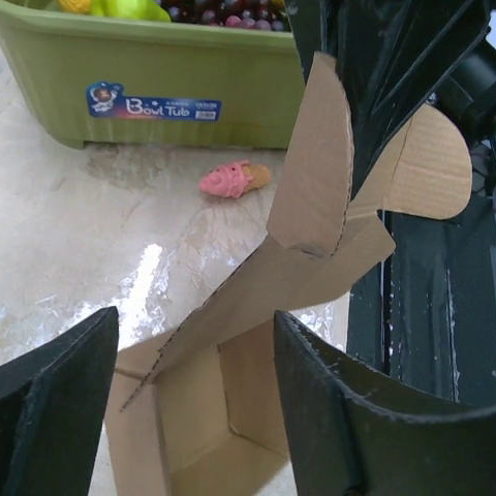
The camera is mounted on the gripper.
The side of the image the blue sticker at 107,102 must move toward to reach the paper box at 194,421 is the right.
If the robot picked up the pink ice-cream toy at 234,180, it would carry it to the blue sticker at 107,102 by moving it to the left in the frame.
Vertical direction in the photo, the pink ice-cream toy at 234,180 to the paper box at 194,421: down.
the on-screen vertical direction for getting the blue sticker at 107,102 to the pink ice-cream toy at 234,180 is down
